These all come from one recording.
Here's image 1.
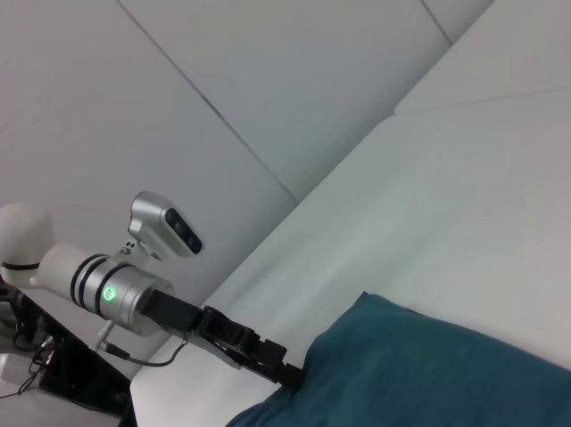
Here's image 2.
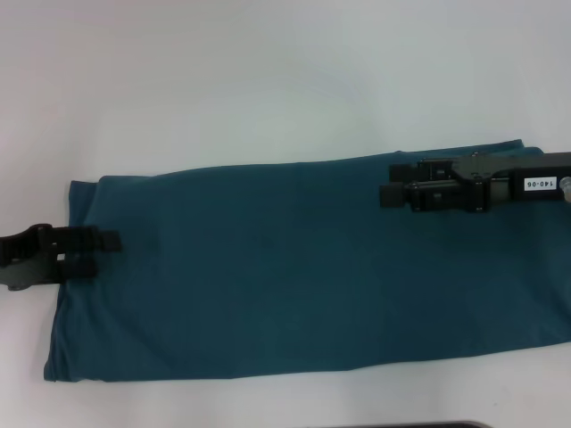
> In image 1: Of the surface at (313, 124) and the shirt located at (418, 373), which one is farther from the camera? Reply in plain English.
I'd go with the surface at (313, 124).
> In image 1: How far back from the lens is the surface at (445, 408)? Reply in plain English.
Around 35.7 centimeters.
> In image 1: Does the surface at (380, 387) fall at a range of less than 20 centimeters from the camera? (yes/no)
no
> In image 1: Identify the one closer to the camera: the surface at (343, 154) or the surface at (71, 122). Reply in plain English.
The surface at (71, 122) is closest.
